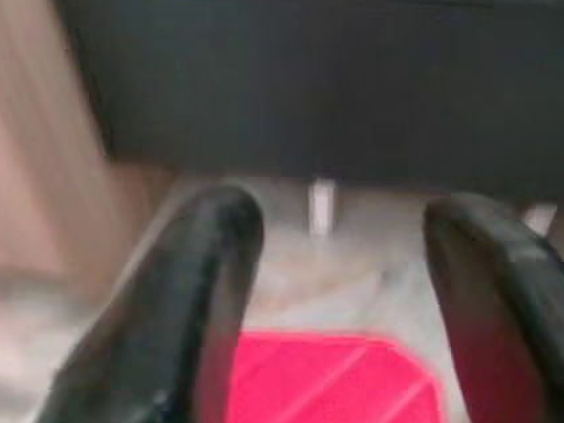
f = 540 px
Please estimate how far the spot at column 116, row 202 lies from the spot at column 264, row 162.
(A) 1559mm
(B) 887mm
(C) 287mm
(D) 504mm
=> C
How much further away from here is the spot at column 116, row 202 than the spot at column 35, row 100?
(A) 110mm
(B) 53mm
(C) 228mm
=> C
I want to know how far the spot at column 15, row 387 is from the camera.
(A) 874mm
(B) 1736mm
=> A
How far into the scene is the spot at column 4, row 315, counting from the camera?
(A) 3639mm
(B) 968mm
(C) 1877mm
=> B
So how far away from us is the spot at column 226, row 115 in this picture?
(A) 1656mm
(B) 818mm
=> B
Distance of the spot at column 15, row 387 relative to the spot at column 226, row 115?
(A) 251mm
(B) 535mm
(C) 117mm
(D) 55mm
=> B
